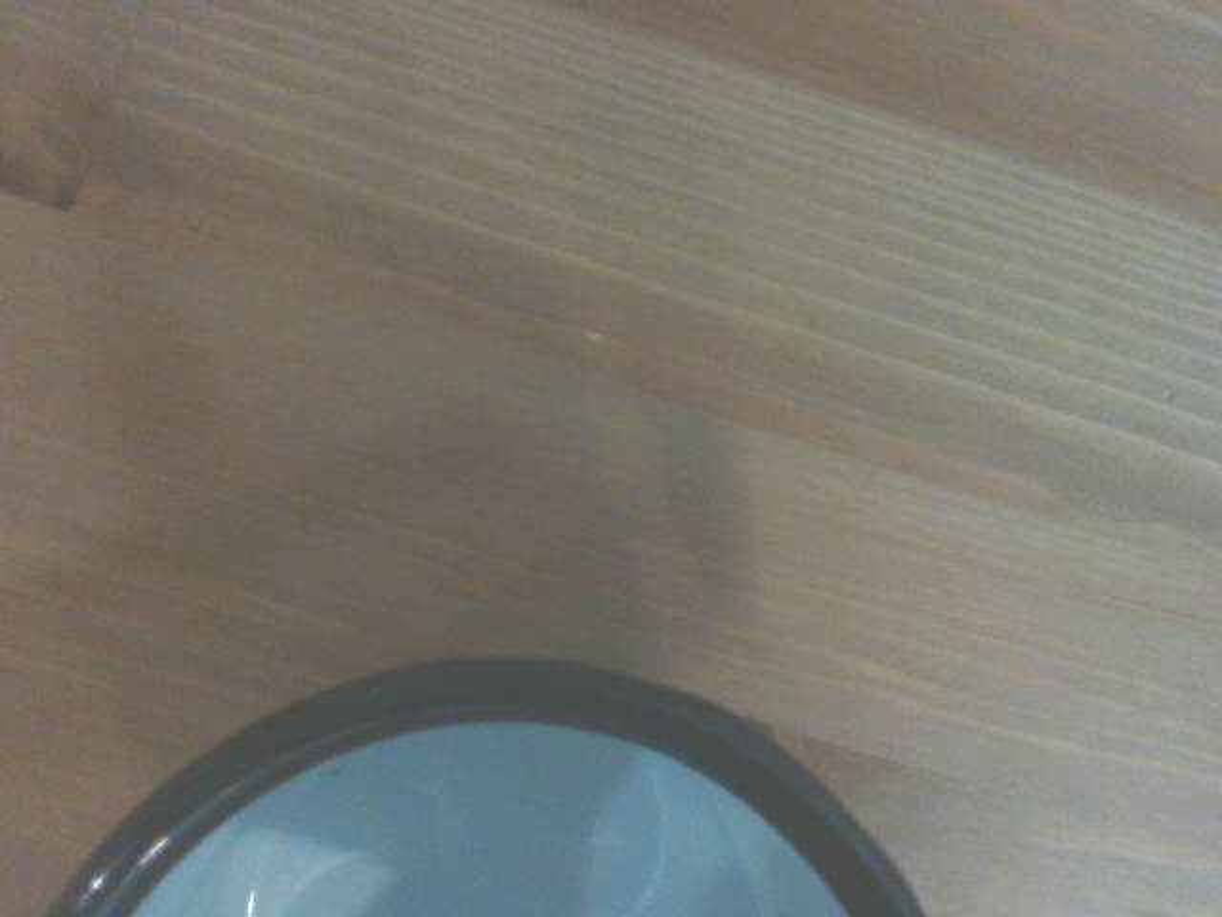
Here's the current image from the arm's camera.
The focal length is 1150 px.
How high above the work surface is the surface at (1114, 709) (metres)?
Roughly 0.000m.
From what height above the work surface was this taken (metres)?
Roughly 0.187m.
